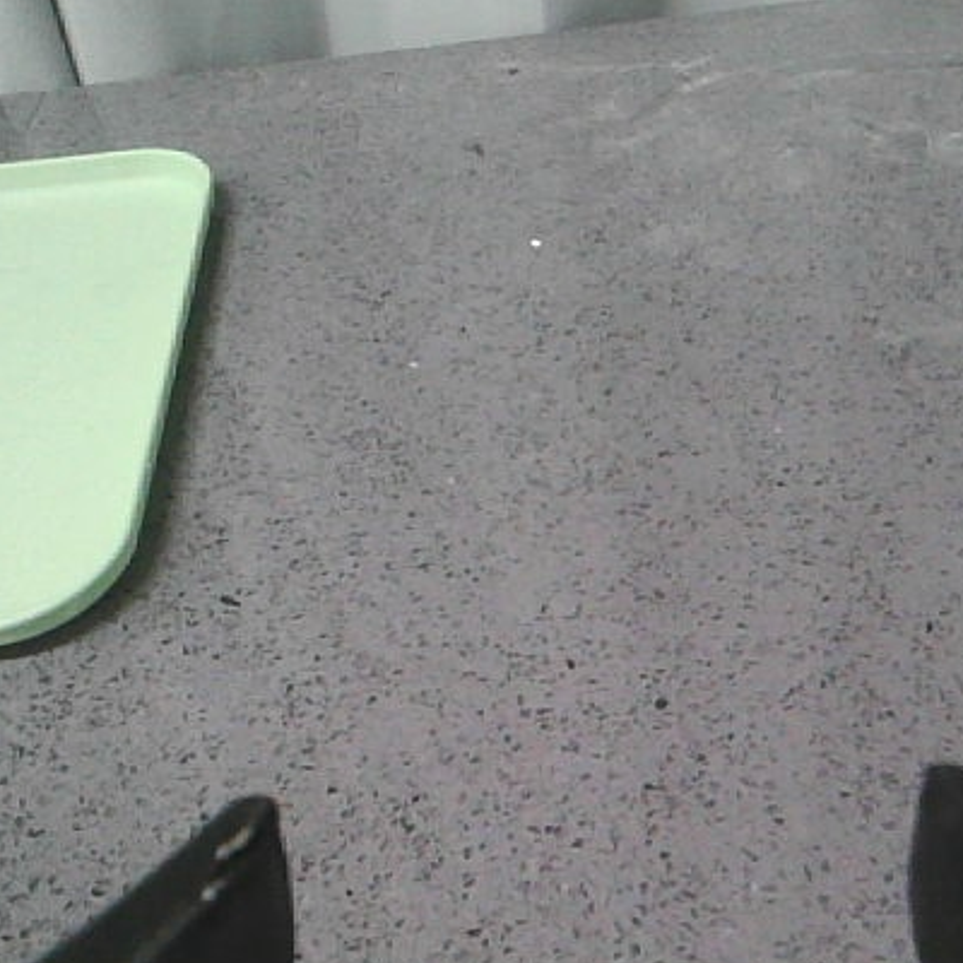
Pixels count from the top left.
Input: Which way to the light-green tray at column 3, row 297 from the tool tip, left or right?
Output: left
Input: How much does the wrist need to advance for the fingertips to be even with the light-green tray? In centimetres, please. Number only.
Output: 35
